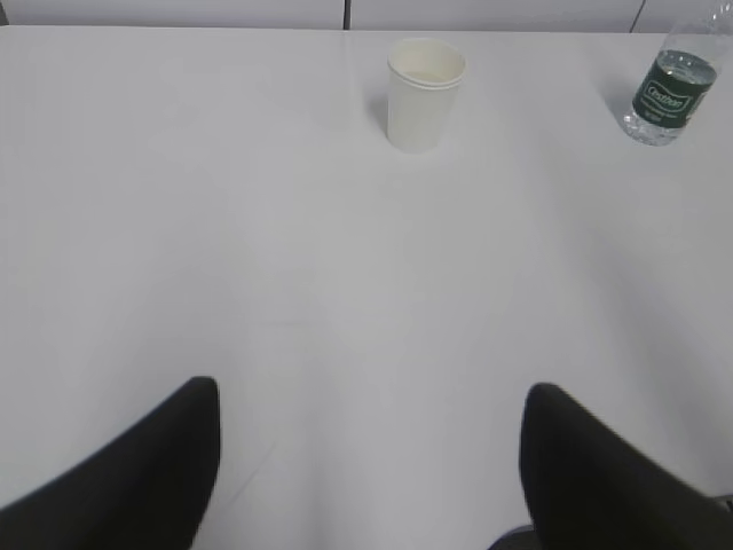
The distance from the camera to the point at (688, 41) is 51.1 centimetres.
When the point at (412, 246) and the point at (438, 160) are compared by camera distance, the farther is the point at (438, 160).
The distance from the camera to the point at (148, 241) is 44.6 centimetres.
Checking the point at (238, 93) against the point at (322, 406), the farther from the camera turns out to be the point at (238, 93).
From the viewpoint of this photo, the point at (83, 44) is 61.5 centimetres away.
